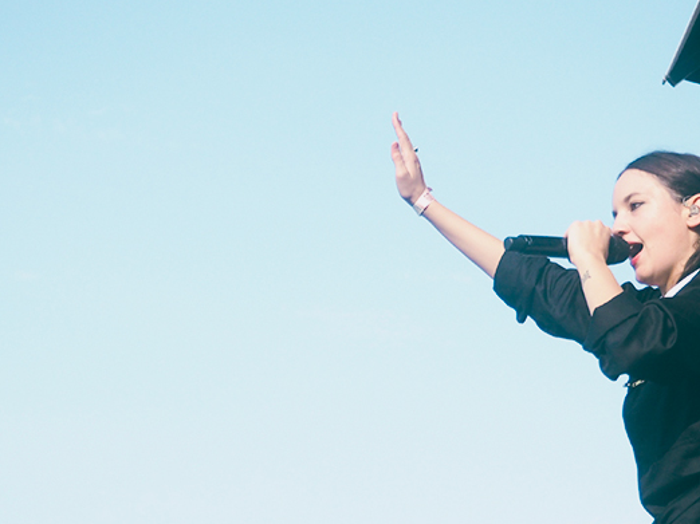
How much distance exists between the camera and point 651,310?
1.54m

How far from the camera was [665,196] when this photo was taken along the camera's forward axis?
6.03 feet

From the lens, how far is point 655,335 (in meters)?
1.52

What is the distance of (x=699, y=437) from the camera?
1587 mm

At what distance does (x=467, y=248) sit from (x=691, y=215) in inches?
16.1

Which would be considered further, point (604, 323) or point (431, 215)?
point (431, 215)

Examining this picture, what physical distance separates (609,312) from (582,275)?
118mm

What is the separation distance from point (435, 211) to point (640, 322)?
0.73 m

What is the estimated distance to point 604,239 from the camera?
5.72ft

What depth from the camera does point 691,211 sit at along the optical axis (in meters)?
1.84

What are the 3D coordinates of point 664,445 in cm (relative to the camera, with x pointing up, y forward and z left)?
(-27, 163, -47)

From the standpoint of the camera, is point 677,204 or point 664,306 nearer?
point 664,306

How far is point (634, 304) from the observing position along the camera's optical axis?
1574 mm

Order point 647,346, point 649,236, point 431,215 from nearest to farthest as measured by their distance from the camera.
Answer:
point 647,346 → point 649,236 → point 431,215

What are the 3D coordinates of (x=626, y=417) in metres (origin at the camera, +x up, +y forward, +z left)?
(-0.24, 1.74, -0.44)

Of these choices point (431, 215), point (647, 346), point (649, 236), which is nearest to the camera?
point (647, 346)

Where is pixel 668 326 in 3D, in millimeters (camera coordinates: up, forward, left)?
(-89, 1533, -440)

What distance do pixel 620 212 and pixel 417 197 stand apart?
1.67 ft

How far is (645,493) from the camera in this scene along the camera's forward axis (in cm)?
164

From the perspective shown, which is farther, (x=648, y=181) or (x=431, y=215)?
(x=431, y=215)

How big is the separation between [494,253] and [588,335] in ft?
1.33

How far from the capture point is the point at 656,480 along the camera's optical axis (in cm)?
162

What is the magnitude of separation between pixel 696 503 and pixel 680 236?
48cm
